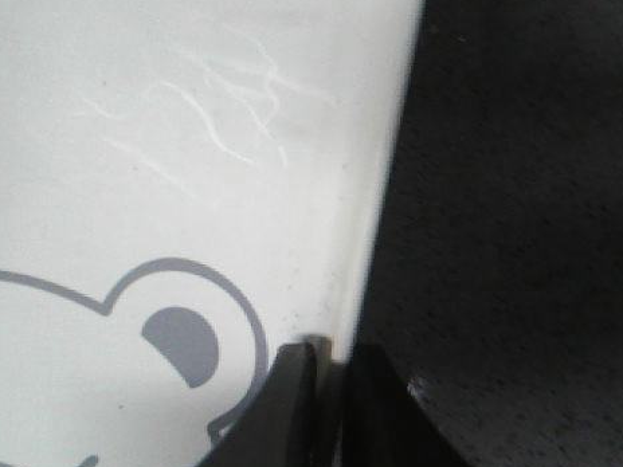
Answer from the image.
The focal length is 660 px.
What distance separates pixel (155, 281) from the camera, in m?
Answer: ~0.136 metres.
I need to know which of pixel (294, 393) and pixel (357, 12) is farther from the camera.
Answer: Pixel (357, 12).
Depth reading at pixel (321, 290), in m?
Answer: ~0.129 metres.
